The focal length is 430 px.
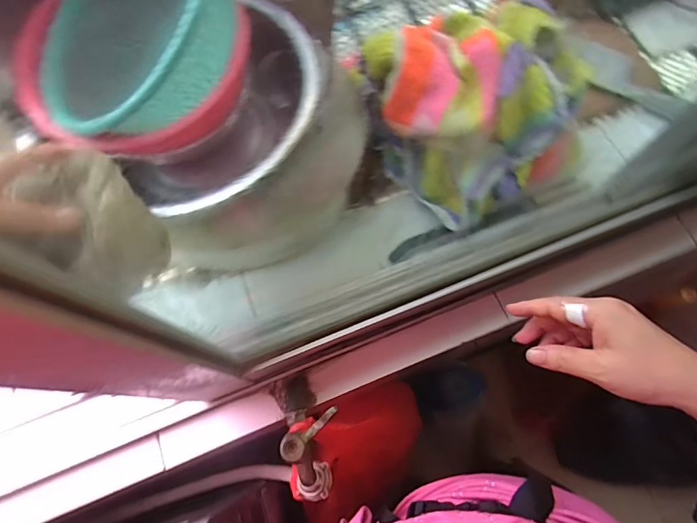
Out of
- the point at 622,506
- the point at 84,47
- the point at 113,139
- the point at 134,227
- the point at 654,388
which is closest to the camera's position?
the point at 654,388

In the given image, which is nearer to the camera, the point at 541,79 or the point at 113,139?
the point at 113,139

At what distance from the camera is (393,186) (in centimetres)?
61.8

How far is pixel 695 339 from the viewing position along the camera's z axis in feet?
3.34

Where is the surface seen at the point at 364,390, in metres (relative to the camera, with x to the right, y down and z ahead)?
(0.027, 0.212, 0.716)

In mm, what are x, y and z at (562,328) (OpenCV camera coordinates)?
(199, 62, 392)

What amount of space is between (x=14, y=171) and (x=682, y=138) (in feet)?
2.16

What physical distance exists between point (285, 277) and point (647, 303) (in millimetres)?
872

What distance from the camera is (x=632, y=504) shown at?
117.7 cm

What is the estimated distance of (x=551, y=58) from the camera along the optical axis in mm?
557

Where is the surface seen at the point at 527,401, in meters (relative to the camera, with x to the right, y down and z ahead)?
(0.533, 0.416, 1.271)

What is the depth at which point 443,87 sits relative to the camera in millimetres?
527

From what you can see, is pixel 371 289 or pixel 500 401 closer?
pixel 371 289

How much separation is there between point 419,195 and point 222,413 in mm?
380

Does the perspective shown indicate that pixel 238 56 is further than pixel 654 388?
Yes

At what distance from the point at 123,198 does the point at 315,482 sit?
1.167 feet

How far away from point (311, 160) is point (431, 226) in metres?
0.19

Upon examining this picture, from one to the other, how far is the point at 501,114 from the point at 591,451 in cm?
109.8

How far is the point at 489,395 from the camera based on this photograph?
133.4 cm

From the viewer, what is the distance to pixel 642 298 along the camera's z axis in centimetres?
97.0

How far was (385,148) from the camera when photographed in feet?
2.01

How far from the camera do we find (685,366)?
11.58 inches

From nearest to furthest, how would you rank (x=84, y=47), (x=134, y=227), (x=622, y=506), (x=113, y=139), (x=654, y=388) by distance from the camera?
1. (x=654, y=388)
2. (x=134, y=227)
3. (x=113, y=139)
4. (x=84, y=47)
5. (x=622, y=506)
